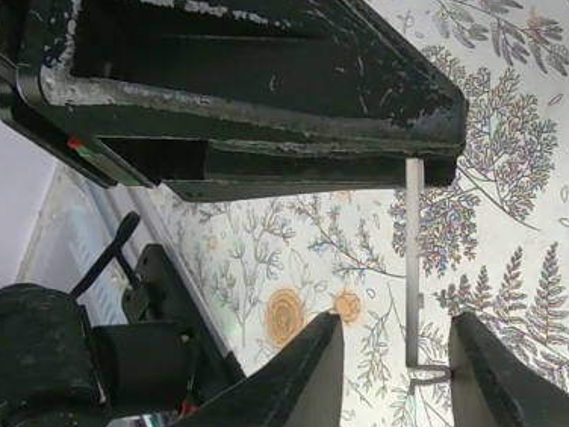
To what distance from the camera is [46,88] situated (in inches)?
5.17

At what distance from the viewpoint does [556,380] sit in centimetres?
26.0

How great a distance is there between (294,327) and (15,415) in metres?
0.157

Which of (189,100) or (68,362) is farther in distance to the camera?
(68,362)

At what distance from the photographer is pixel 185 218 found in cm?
51.0

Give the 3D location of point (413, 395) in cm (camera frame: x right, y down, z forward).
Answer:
(6.5, 9.2, 32.1)

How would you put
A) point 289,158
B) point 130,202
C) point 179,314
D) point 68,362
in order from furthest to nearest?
point 130,202
point 179,314
point 68,362
point 289,158

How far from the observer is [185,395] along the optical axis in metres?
0.457

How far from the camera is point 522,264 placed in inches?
10.94

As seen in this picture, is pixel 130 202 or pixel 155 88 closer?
pixel 155 88

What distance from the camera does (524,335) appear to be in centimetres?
27.5

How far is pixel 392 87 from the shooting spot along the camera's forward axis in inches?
5.46

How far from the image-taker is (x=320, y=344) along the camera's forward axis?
11.9 centimetres

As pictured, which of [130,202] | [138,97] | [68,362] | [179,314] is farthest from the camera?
[130,202]

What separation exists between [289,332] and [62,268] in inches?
13.77

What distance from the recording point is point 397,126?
0.447 ft

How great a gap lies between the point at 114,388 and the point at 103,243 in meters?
0.206

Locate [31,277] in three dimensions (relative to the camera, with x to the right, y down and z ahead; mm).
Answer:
(-264, 70, 746)

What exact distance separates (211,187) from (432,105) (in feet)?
0.230

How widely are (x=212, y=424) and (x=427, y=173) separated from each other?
0.096 metres

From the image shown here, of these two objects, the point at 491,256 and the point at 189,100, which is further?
the point at 491,256

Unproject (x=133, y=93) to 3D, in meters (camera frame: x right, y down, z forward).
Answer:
(-0.028, -0.023, 0.131)
